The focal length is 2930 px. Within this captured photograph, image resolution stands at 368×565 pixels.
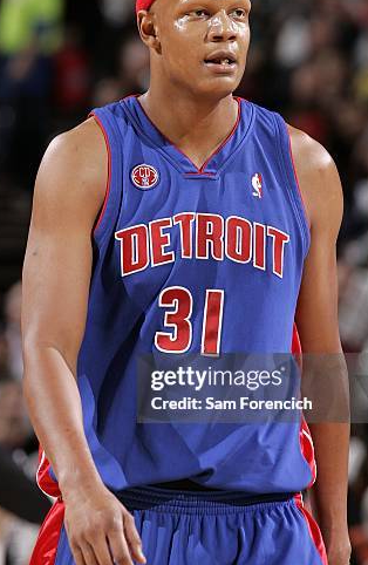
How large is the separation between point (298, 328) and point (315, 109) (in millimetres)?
15554

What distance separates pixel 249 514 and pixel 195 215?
2.18ft

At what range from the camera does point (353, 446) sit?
11.9 meters

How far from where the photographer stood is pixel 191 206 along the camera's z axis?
250 inches

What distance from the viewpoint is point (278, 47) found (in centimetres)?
2503

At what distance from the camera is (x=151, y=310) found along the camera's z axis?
6.26m

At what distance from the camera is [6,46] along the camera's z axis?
26.1m

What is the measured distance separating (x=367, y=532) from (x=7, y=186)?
1235cm

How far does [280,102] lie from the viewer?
23506mm

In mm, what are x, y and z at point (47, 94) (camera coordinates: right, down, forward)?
(-1215, -1673, 26029)

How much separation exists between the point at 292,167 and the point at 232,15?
1.42ft

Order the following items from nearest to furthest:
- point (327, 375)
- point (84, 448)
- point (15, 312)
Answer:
1. point (84, 448)
2. point (327, 375)
3. point (15, 312)

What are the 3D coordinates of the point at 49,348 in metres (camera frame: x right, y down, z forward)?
(-0.27, 0.13, 5.95)

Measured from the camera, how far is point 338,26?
24.1 metres

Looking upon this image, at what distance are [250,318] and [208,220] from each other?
0.75 feet

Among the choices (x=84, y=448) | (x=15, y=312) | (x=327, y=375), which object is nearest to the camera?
(x=84, y=448)

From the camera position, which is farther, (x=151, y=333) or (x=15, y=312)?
(x=15, y=312)

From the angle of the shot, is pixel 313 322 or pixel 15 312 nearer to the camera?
pixel 313 322

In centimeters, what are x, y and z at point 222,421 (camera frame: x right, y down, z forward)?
(8, 30, 626)

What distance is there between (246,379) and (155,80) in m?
0.78

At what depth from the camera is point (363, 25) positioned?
2420cm

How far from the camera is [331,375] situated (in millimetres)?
6730
